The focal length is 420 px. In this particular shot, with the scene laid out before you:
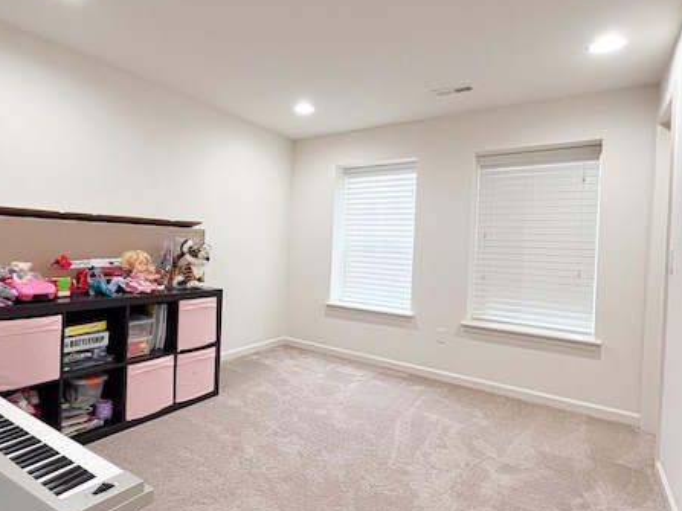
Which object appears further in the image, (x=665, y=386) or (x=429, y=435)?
(x=429, y=435)

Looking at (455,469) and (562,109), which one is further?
(562,109)

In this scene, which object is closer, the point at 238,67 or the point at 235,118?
the point at 238,67

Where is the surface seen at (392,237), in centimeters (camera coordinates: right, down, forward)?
(49, -19, 426)

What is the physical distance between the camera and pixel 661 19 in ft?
7.43

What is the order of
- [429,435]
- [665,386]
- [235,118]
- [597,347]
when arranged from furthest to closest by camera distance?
[235,118] → [597,347] → [429,435] → [665,386]

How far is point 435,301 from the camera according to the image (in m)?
3.88

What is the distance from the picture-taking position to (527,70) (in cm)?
288

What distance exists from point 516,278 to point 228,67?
2.81m

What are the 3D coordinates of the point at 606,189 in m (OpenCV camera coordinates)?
(1.90, -0.48, 3.23)

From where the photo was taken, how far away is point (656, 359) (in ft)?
9.78

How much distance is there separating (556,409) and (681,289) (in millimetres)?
1671

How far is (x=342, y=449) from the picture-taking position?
8.02ft

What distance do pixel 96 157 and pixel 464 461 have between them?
9.98 feet

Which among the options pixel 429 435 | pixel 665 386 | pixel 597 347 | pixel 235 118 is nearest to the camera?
pixel 665 386

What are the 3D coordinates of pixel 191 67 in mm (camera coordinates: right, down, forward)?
(-1067, -1326, 2849)

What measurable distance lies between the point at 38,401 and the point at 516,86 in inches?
147

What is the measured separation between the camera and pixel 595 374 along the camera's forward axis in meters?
3.25

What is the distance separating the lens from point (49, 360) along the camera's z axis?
2.11 m

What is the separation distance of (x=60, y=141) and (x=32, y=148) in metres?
0.18

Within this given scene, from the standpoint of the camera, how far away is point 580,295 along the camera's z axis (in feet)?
11.2

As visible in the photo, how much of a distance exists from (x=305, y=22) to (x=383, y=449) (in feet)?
8.06

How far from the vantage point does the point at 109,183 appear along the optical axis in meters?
2.88
